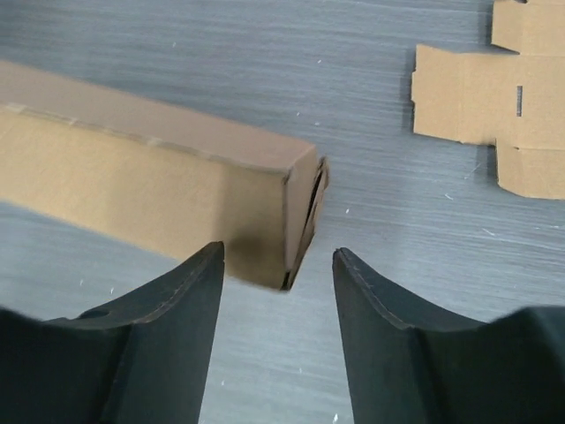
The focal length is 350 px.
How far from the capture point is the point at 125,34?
1.210 ft

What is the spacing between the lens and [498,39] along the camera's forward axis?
316mm

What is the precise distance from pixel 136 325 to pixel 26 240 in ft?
1.265

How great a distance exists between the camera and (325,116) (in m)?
0.341

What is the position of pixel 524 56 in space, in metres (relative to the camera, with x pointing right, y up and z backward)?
(0.228, 0.147, -0.324)

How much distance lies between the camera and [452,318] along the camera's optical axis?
7.4 cm

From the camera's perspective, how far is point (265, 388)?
1.073ft

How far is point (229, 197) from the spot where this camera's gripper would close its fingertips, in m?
0.032

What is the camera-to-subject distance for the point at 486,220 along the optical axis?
0.319m

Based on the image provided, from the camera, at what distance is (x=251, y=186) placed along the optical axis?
0.144 metres

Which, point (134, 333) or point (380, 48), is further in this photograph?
point (380, 48)

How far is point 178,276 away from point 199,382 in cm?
3.8

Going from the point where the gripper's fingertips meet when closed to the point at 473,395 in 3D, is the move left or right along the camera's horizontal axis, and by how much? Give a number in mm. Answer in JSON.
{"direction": "right", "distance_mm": 30}

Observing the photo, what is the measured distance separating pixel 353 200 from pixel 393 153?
0.196 feet

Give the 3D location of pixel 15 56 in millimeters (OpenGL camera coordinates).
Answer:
(-297, 171, -379)

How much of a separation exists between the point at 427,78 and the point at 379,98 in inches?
1.82

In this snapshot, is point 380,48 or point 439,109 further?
point 380,48

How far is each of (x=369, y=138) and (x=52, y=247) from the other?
13.54 inches

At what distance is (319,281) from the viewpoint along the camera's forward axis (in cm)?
33.0

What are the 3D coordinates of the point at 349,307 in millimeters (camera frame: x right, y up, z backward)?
(22, -33, -118)

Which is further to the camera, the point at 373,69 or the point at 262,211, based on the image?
the point at 373,69

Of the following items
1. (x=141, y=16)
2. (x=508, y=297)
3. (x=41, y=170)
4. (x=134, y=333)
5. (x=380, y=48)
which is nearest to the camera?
(x=134, y=333)

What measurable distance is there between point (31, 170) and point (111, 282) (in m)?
0.208

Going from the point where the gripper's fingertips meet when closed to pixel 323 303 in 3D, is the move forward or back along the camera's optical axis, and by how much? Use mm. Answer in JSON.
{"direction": "forward", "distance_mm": 179}

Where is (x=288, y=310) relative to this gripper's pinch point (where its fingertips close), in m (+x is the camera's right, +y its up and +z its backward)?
(0.007, -0.076, -0.181)

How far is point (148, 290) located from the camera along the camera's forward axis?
93mm

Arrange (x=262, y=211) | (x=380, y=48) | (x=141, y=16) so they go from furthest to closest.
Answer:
1. (x=141, y=16)
2. (x=380, y=48)
3. (x=262, y=211)
